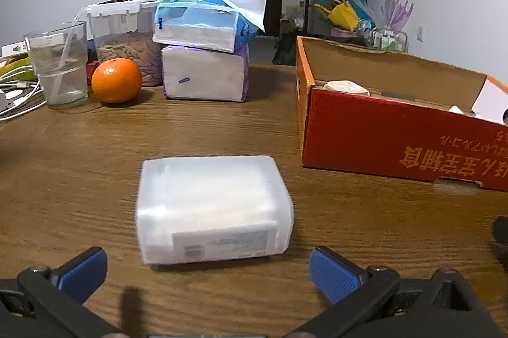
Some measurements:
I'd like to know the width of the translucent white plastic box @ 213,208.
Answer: 8.3 cm
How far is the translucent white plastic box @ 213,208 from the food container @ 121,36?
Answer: 33.5 cm
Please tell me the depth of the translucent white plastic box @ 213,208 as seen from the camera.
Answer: 16.5 cm
